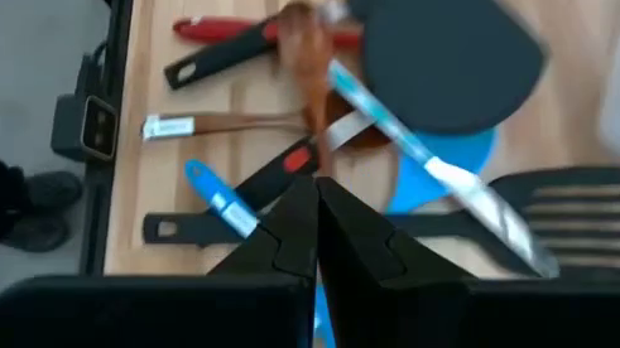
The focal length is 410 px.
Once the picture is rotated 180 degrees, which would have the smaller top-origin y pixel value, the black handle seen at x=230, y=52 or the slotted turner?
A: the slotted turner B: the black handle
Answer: A
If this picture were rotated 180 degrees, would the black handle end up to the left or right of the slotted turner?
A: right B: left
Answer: A
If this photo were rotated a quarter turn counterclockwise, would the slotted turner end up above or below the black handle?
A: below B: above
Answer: B
